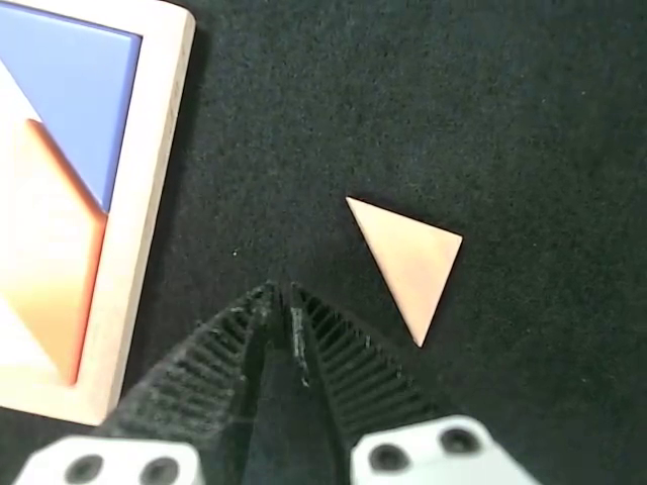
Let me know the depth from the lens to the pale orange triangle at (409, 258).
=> 13.3cm
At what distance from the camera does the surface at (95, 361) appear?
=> 13.5cm
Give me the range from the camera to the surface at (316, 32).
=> 13.0cm
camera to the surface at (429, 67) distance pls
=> 13.2cm
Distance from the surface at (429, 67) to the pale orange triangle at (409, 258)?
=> 5.6cm
